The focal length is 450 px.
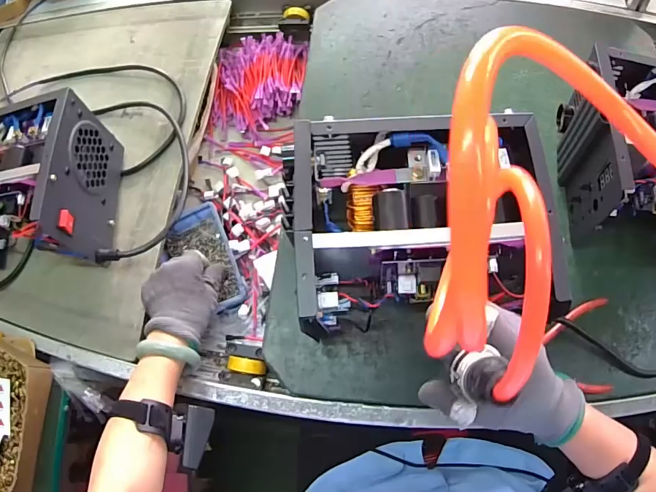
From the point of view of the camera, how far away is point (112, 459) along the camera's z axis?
0.339m

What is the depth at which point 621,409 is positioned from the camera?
424 mm

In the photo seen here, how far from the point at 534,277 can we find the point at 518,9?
65.1cm

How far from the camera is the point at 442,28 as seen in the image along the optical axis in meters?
0.601

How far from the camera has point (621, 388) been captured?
0.424m

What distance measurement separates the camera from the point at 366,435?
0.607m

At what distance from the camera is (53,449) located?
1.549 feet

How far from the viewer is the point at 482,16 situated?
603 mm

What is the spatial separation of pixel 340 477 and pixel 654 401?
1.326 feet

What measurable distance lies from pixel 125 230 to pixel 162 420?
28.0cm

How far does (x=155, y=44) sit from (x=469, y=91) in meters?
0.716

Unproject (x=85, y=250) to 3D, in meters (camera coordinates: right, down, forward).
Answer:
(-0.289, 0.015, 0.483)

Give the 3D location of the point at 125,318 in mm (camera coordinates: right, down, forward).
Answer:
(-255, 101, 528)

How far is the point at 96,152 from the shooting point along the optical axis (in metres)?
0.513

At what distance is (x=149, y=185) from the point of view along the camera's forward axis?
0.576m

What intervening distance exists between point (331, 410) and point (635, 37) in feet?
2.418

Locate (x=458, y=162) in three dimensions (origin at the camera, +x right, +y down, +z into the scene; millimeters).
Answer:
(28, -17, 92)
